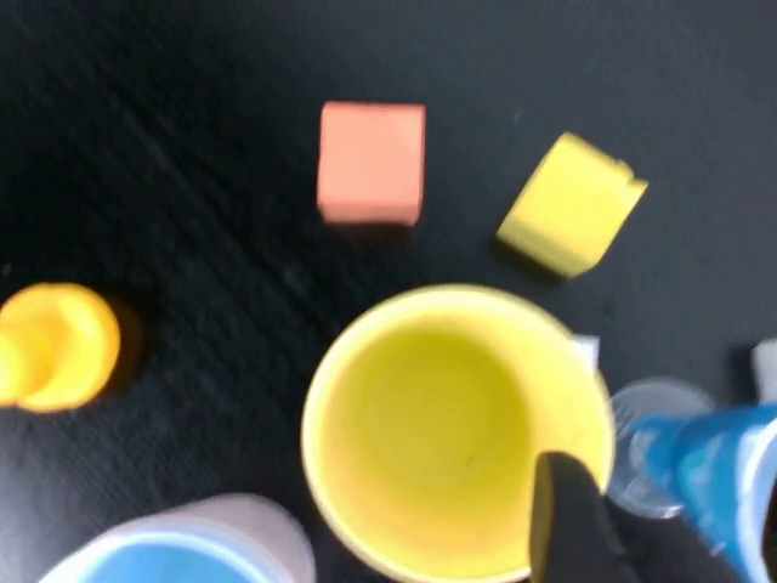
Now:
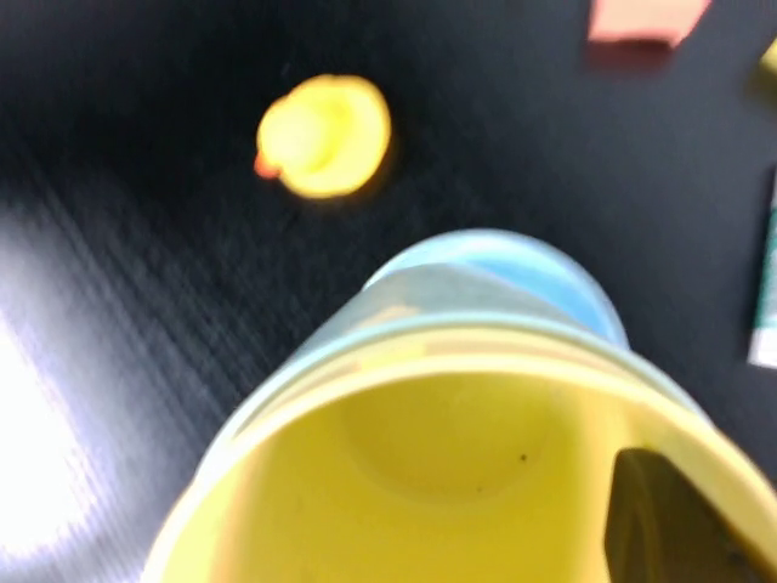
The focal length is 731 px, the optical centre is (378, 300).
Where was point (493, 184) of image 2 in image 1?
[241, 376]
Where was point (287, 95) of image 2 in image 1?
[9, 295]
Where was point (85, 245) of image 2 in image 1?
out of view
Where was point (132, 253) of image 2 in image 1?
out of view
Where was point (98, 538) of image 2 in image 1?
out of view
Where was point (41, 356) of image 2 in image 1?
out of view
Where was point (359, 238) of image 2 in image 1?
[102, 447]
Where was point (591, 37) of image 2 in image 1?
[327, 219]
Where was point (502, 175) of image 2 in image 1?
[249, 366]
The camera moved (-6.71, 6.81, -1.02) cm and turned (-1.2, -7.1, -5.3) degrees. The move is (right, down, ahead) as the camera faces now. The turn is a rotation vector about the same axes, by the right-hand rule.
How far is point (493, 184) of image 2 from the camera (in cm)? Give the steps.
Match in image 1: (241, 376)
Lens distortion: small
With the camera's turn undone = (241, 376) rotated by (1.2, 7.1, 5.3) degrees = (328, 351)
Disparity in y = 351 - 184 = 167 px
Pixels from centre = 351 - 300 = 51 px
Depth = (focal length × move down - pixels from centre × move ahead) / disparity = (731 × 6.81 - 51 × (-1.02)) / 167 = (4978.11 - (-52.02)) / 167 = 5030.13 / 167 = 30.1 cm
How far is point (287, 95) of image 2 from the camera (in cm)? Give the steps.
Match in image 1: (9, 295)
Lens distortion: small
With the camera's turn undone = (9, 295) rotated by (1.2, 7.1, 5.3) degrees = (119, 252)
Disparity in x = 119 - 287 = -168 px
Pixels from centre = 119 - 378 = -259 px
Depth = (focal length × move right - pixels from centre × move ahead) / disparity = (731 × (-6.71) - (-259) × (-1.02)) / (-168) = (-4905.01 - 264.18) / (-168) = -5169.19 / (-168) = 30.8 cm
